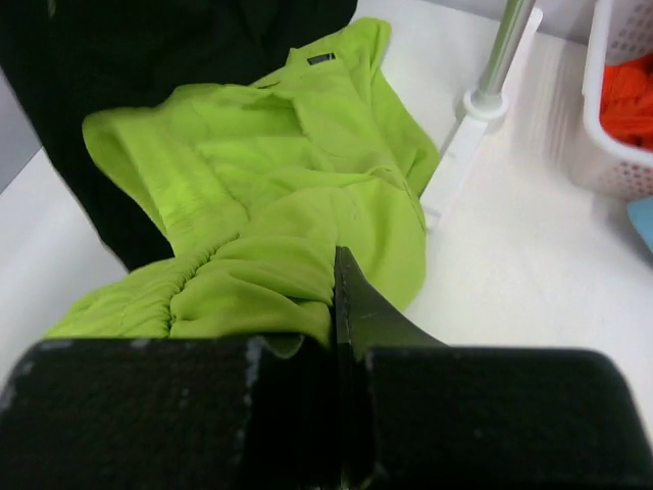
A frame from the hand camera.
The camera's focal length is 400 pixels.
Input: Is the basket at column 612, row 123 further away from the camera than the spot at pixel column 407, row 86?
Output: no
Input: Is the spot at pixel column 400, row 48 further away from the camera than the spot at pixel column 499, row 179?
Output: yes
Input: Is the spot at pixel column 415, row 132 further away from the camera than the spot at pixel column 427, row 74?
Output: no
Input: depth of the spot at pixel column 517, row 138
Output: I'd estimate 20.3 inches.
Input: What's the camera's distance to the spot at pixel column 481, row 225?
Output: Approximately 18.0 inches.
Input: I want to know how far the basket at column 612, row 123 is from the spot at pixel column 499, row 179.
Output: Estimated: 5.1 inches.
